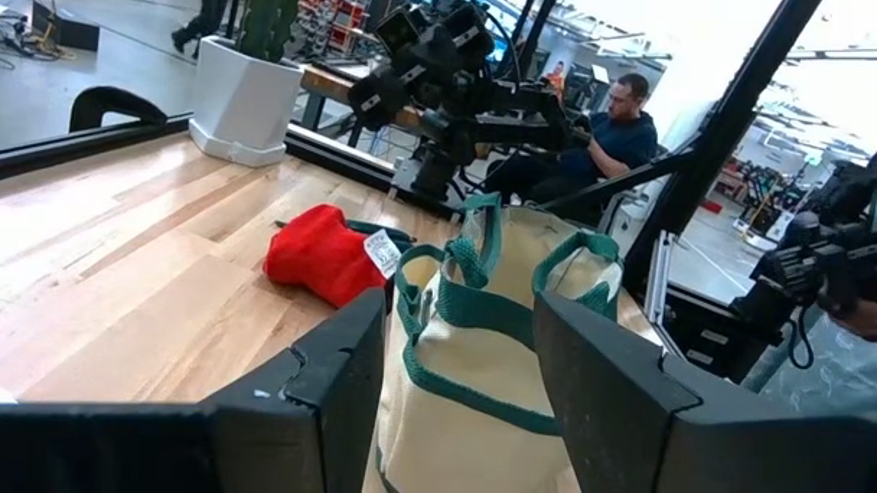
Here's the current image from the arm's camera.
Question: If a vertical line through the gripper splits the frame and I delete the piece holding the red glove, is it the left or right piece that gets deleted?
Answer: left

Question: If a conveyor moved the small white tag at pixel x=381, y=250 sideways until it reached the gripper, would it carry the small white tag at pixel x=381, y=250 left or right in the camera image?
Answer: right

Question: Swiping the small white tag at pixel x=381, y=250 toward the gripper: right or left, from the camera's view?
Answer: right

